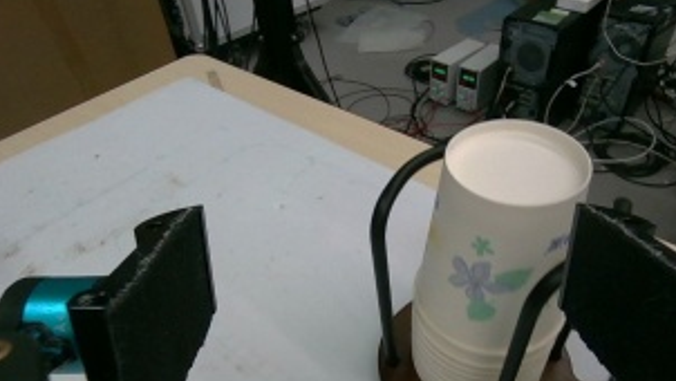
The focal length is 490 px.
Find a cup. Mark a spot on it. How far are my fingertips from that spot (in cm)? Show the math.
Where the fingertips would meet: at (387, 289), depth ≈ 11.2 cm
Cup: at (515, 166), depth ≈ 19.0 cm
Forward = object depth - fingertip depth = 19.0 - 11.2 = 7.8 cm
Right of the fingertips ≈ 5.6 cm
Down from the fingertips ≈ -4.3 cm
Distance = sqrt(forward^2 + right^2 + down^2) = sqrt(7.8^2 + 5.6^2 + (-4.3)^2) = 10.5 cm
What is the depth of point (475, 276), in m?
0.193
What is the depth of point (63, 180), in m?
0.447
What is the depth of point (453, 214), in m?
0.186
